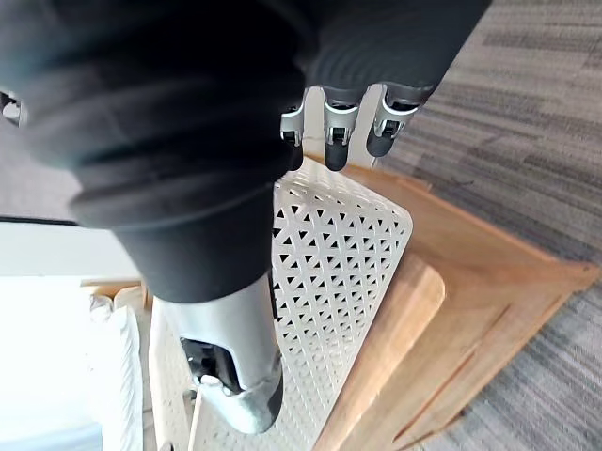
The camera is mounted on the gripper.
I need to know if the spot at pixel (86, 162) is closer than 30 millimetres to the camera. No
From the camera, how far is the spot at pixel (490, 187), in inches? About 23.1 inches from the camera.
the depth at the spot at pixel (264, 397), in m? It's roughly 0.086 metres from the lens.
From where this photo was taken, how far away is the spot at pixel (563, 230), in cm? Roughly 48.0 centimetres from the viewpoint.
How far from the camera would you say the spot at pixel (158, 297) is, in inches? It's 2.6 inches away.
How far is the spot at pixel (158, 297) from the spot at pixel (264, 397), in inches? It's about 1.8 inches.
